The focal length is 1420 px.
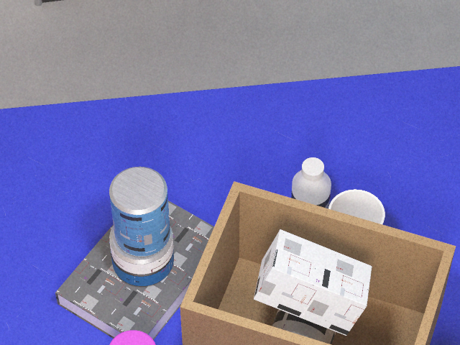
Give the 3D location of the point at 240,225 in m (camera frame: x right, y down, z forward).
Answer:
(0.014, 0.072, 1.919)

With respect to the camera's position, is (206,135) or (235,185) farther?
(206,135)

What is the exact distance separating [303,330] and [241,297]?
0.149 meters

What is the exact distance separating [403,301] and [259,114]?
0.385 meters

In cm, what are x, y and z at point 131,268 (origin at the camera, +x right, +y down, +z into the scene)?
(-13.0, 12.8, 188.4)

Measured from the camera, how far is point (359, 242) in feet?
6.075

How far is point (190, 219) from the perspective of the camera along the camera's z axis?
1.990 metres

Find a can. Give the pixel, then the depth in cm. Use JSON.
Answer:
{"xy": [140, 210], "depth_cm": 178.4}

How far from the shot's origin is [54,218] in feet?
6.665

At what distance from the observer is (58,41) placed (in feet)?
10.693

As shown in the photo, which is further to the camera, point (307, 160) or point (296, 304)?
point (307, 160)

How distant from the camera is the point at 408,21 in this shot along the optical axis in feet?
10.793

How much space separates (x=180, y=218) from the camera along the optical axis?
1.991 metres

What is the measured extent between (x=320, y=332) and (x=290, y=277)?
14.5 cm

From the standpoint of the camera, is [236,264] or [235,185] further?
[236,264]

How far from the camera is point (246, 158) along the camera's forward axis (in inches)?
82.28

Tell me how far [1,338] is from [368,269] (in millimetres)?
515

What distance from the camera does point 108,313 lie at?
190.5 centimetres
